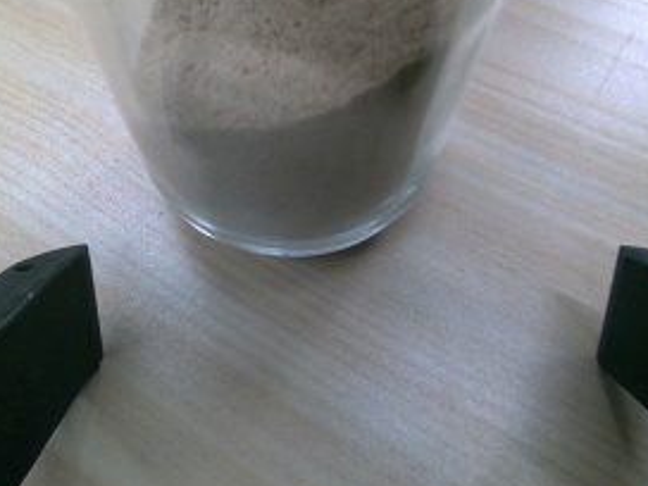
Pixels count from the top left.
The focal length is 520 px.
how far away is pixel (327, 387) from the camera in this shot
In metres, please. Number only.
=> 0.081
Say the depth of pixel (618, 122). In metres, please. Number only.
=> 0.104
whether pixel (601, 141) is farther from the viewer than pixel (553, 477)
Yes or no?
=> yes
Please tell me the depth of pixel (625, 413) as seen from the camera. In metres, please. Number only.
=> 0.080
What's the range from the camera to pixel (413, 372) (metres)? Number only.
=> 0.082
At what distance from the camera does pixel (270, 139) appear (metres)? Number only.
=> 0.060
